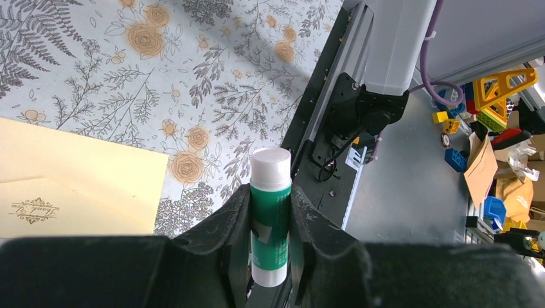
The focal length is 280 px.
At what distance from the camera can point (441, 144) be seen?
68.5 cm

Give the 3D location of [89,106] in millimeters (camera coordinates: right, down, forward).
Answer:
(-206, -56, 306)

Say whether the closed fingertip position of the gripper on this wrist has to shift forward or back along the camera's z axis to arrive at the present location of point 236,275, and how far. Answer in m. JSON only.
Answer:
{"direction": "back", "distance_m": 0.062}

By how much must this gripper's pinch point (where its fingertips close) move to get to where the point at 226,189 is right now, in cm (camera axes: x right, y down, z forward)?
(-6.2, 2.5, 22.5)

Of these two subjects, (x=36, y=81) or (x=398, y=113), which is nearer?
(x=36, y=81)

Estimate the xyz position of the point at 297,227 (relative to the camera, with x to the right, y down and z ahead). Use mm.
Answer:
(8, 23, 91)

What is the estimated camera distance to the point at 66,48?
0.30 m

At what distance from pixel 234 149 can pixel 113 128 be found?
5.96 inches

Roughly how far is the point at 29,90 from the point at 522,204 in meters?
3.28

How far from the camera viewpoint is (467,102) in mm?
750

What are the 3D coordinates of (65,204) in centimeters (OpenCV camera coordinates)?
(-21.3, 4.8, 27.9)

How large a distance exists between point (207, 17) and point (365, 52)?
1.144 ft

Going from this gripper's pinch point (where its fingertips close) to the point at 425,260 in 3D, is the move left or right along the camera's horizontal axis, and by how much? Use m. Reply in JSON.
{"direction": "right", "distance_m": 0.020}

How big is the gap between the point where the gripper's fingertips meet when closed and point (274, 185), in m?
0.03

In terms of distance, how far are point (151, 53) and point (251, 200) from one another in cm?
30.7

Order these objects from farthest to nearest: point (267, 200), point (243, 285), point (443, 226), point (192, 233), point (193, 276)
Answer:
point (443, 226)
point (267, 200)
point (243, 285)
point (192, 233)
point (193, 276)

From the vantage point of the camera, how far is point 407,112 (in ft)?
2.07

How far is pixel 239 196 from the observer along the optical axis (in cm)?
12.3

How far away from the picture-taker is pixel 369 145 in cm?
53.9

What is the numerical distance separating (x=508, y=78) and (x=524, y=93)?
55.9 cm

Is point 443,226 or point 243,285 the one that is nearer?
point 243,285

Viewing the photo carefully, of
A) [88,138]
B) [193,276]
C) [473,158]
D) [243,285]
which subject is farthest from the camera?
[473,158]

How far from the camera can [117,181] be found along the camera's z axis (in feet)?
1.01

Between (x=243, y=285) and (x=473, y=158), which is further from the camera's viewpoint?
(x=473, y=158)

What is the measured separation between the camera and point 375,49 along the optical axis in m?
0.32

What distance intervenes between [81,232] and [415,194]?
1.943 feet

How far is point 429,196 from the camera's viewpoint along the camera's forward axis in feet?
2.03
